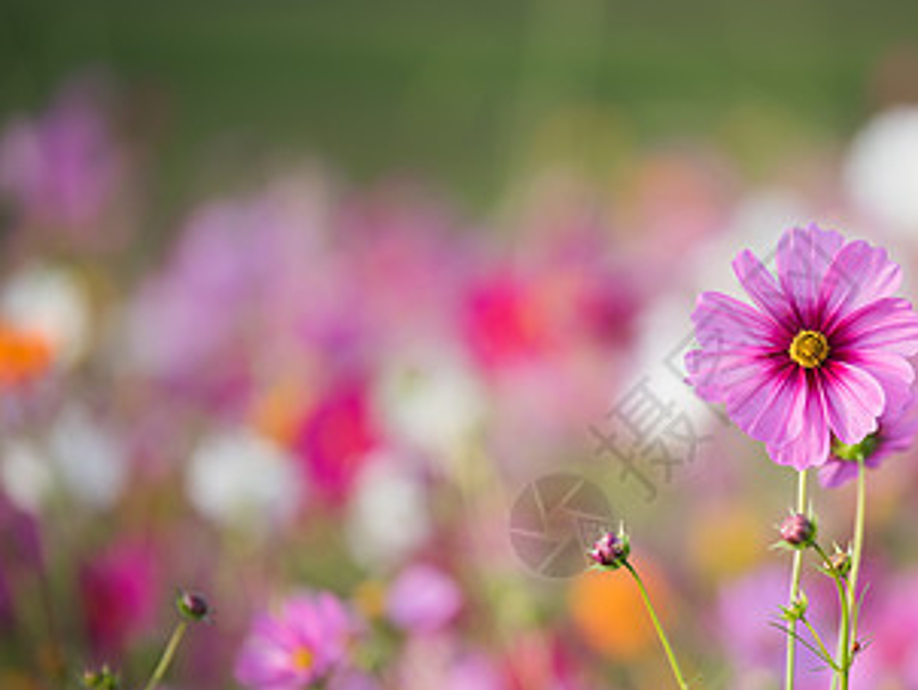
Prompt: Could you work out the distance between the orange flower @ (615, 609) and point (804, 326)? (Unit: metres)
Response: It comes to 0.446 metres.

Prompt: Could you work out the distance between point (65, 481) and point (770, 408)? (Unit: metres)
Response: It comes to 0.554 metres.

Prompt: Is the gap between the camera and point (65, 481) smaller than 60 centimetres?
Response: No

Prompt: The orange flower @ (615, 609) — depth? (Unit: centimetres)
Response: Roughly 121.4 centimetres from the viewpoint.

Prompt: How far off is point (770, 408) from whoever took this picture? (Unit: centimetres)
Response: I'd estimate 77.5 centimetres.

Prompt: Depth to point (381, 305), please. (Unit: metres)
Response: It's roughly 1.688 metres from the lens.

